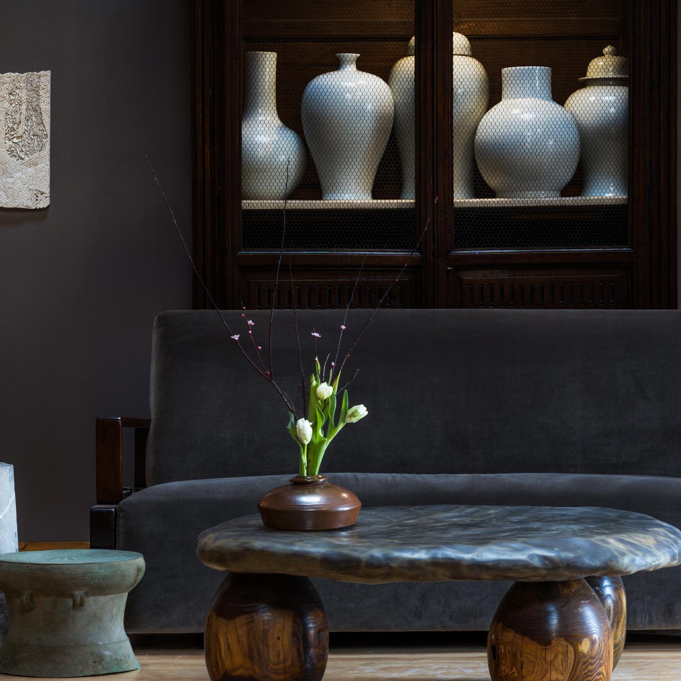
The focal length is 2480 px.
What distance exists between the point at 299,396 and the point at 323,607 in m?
1.95

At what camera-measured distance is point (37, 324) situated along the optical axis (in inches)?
336

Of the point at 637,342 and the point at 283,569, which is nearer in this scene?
the point at 283,569

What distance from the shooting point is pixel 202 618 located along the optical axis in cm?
606

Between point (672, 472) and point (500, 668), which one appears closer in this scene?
point (500, 668)

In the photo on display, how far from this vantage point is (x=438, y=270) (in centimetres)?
787

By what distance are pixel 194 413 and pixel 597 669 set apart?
251 centimetres

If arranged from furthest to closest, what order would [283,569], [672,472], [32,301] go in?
[32,301] > [672,472] > [283,569]

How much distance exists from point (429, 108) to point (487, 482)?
6.37 ft

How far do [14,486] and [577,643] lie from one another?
2.70 m

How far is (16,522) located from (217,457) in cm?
69

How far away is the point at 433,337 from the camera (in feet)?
23.4

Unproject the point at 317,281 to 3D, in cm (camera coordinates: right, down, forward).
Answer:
(-7, -19, 788)

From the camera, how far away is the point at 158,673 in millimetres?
5591

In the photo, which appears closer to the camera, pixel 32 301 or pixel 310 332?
pixel 310 332

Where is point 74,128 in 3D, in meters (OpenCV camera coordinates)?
(-0.92, -0.73, 8.55)

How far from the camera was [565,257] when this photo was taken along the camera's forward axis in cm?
784

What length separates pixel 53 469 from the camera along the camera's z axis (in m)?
8.54

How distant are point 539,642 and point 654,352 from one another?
2.60 meters

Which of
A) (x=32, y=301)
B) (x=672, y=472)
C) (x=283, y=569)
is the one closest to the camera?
(x=283, y=569)

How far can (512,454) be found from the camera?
6894 mm

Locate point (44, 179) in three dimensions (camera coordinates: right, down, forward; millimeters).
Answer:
(-1022, -554, 8519)

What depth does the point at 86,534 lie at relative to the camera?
27.9ft
